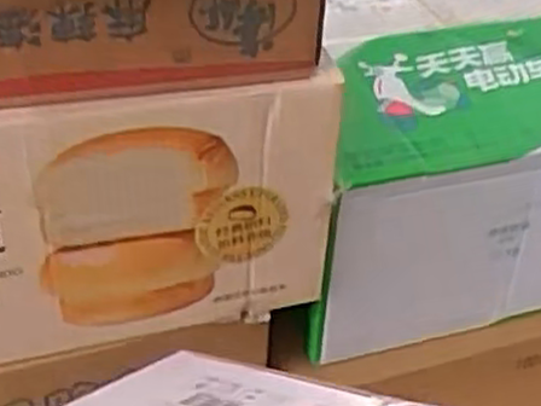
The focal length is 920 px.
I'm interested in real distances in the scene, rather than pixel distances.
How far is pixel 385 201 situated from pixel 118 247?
0.207 m

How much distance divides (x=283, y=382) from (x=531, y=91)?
456 millimetres

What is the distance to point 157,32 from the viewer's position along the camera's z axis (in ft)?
1.837

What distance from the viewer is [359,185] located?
69.0 cm

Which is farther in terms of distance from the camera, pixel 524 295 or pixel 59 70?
pixel 524 295

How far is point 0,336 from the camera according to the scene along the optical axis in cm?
67.1

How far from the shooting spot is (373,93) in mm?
791

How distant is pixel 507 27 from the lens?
904 mm

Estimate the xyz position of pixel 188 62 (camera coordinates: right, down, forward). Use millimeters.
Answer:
(-52, -90, 587)

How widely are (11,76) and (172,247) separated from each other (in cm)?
17.5

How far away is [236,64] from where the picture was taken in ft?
1.957

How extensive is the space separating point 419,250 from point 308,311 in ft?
0.351

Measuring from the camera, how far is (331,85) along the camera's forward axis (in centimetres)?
61.6

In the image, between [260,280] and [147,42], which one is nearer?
[147,42]

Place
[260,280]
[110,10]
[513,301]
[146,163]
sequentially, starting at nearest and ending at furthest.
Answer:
1. [110,10]
2. [146,163]
3. [260,280]
4. [513,301]

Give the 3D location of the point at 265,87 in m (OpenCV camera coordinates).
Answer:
(-0.004, -0.076, 0.606)

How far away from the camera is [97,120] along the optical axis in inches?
23.21

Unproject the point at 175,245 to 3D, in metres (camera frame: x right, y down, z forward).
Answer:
(-0.068, 0.031, 0.667)

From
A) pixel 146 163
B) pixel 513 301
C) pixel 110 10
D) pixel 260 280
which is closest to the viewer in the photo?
pixel 110 10

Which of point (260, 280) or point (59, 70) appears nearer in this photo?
point (59, 70)

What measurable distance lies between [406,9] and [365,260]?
57.4 centimetres

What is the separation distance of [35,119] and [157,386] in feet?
0.634

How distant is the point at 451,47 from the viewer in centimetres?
87.0
